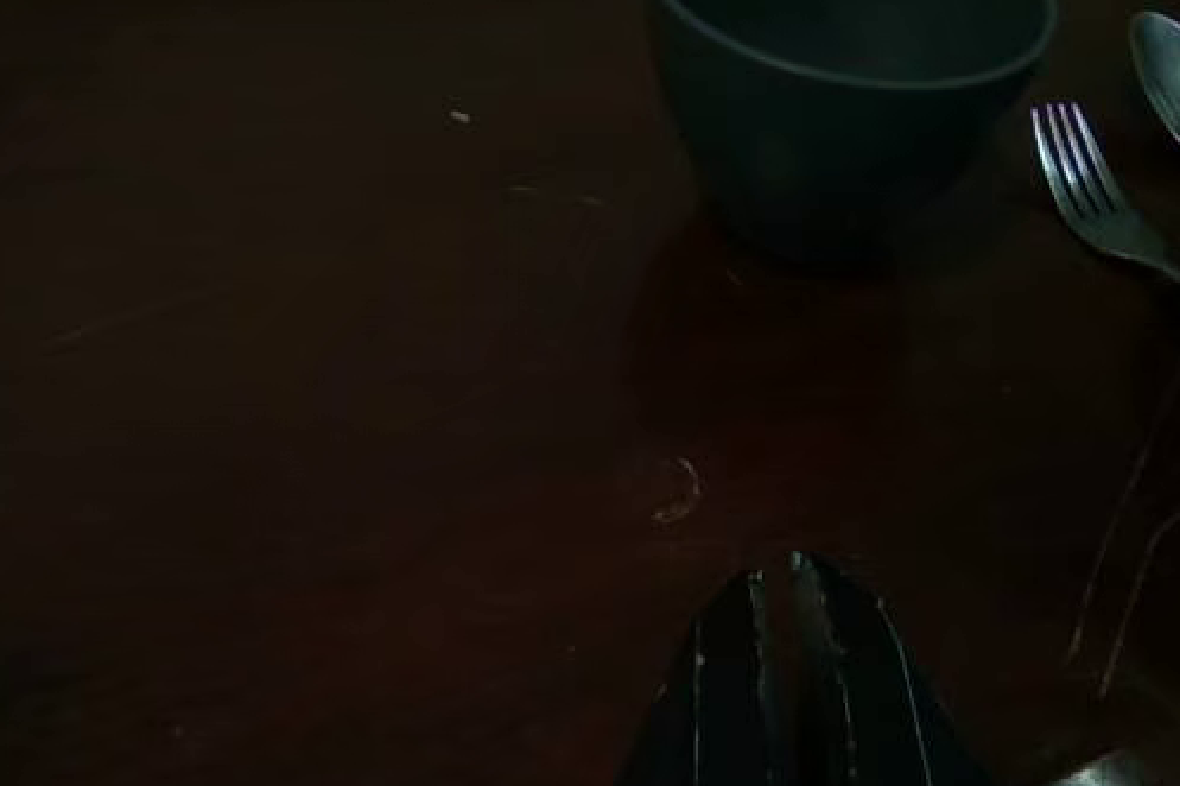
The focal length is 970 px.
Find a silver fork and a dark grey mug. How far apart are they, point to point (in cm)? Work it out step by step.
Silver fork: pixel (1098, 212), depth ~ 30.5 cm
Dark grey mug: pixel (844, 46), depth ~ 28.1 cm
Offset across the image ~ 9.3 cm
Depth offset = 30.5 - 28.1 = 2.4 cm
Total distance = sqrt(offset across the image**2 + depth offset**2) = sqrt(9.3**2 + 2.4**2) = 9.6 cm
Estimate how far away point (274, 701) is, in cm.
18.1
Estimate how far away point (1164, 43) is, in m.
0.334
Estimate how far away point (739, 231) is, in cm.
27.2
